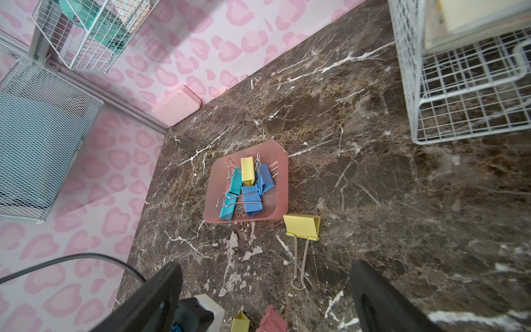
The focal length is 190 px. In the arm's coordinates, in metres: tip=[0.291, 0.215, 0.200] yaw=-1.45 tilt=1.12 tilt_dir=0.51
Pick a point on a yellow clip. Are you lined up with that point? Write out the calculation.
Yellow clip: at (301, 227)
Spot straight below the gripper: (359, 278)
Gap right in the image ≈ -0.060 m
Gap up in the image ≈ 0.062 m
Image right, in the arm's axes = (cos(yaw), sin(yaw)) = (cos(-1.45), sin(-1.45)) = (0.121, -0.993)
Image up, in the arm's axes = (-sin(yaw), cos(yaw)) = (0.993, 0.121)
Move = gap right · image right + gap up · image up = -0.060 · (0.121, -0.993) + 0.062 · (0.993, 0.121) = (0.054, 0.067) m
New position = tip + move = (0.291, 0.215) + (0.054, 0.067) = (0.345, 0.282) m
Distance to move = √(0.054² + 0.067²) = 0.086 m
Lined up (within 0.02 m)? 0.086 ≥ 0.02, so no
